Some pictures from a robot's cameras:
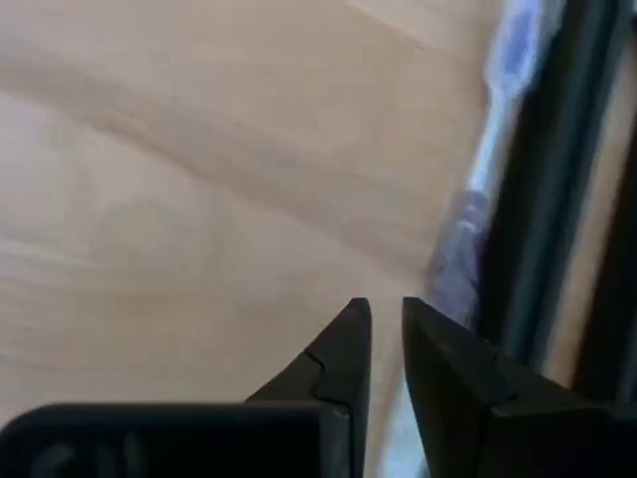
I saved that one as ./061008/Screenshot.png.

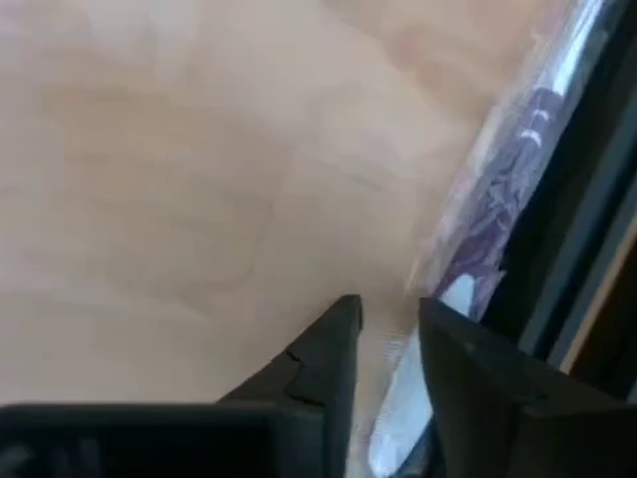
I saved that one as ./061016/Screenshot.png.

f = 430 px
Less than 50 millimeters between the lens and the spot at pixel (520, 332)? no
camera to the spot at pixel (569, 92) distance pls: It's about 104 millimeters away.
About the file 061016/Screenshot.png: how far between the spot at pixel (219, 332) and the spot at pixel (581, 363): roughly 103 millimeters
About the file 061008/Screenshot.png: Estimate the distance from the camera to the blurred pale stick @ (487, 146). Around 142 millimeters.
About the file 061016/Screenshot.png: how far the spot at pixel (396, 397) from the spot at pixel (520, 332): Best guess: 38 millimeters.
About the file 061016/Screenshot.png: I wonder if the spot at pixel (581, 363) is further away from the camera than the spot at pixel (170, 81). yes
